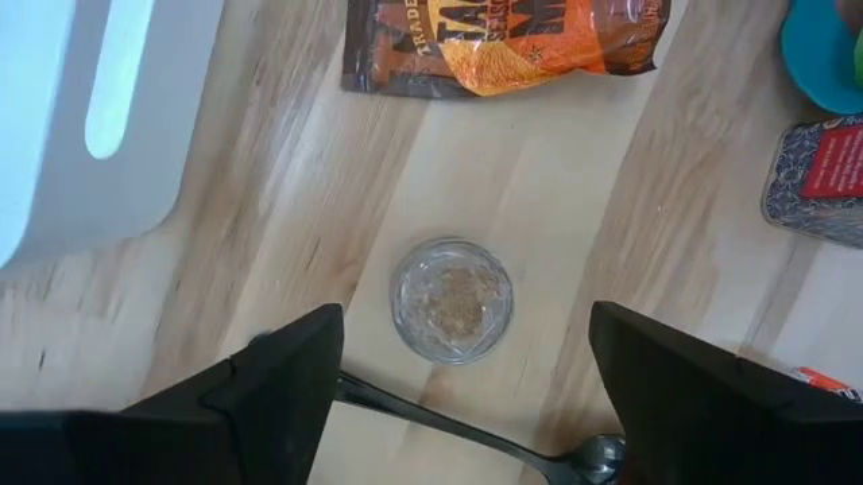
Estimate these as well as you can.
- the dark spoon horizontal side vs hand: right
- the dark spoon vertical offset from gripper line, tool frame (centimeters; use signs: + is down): +10.4
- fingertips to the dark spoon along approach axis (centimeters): 5.4
